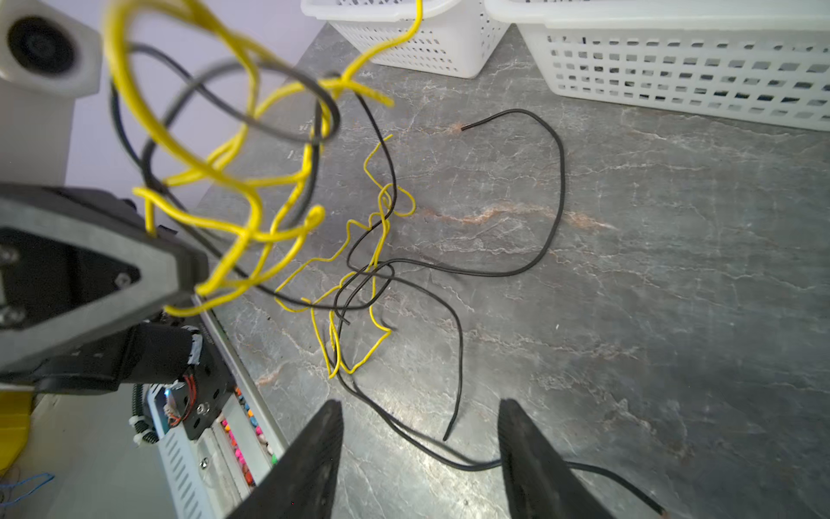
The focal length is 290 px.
- how much do i slide the jaws over and up or down so they're lined up on the white basket @ (733, 58)
- 6.9 inches right, 4.1 inches up.
- How far from the camera would you say the white basket @ (733, 58) is?
- 6.3 inches.
